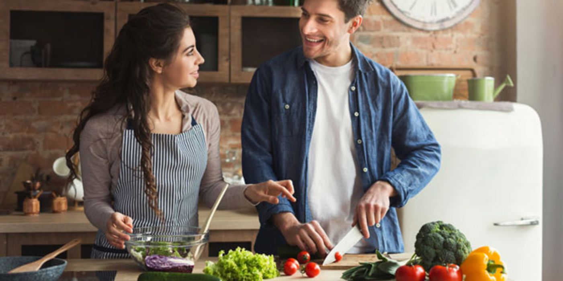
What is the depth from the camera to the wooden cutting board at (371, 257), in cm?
195.3
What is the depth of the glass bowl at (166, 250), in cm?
172.8
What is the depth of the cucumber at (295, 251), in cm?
193.6
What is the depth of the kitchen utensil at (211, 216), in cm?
178.6
